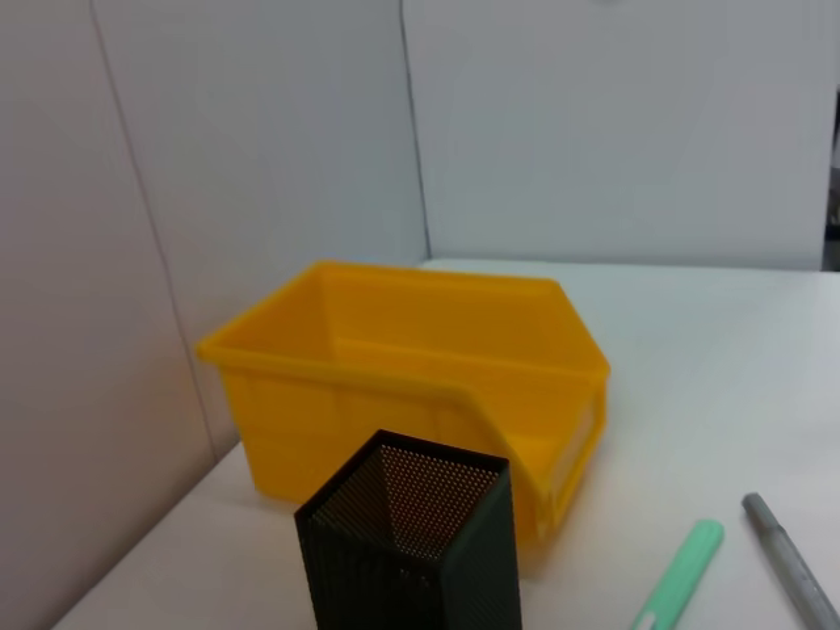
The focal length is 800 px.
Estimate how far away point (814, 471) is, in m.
0.493
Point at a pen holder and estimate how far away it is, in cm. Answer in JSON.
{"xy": [407, 534], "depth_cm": 39.5}
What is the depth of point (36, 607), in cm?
45.4
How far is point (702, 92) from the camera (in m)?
0.731
